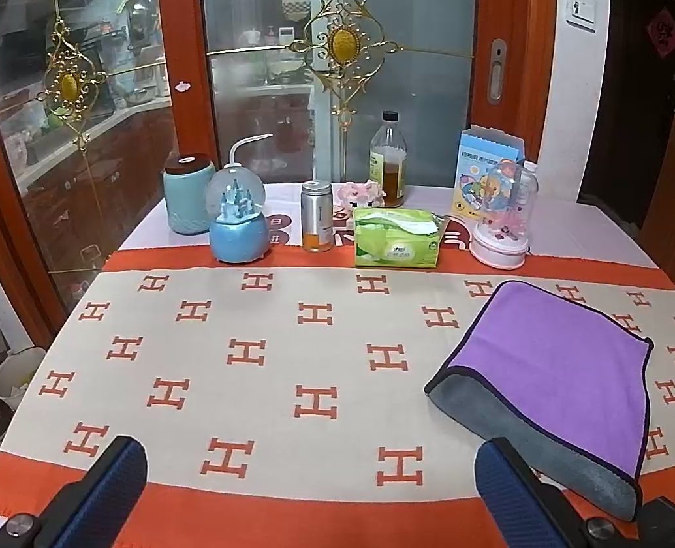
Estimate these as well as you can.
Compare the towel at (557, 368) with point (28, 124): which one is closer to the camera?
the towel at (557, 368)
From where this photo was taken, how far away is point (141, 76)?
84.0cm
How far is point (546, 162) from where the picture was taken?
93.0cm
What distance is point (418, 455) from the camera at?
37.9cm
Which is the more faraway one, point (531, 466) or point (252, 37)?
point (252, 37)
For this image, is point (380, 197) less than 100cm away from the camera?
yes
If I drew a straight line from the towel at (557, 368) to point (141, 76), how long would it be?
106.5cm
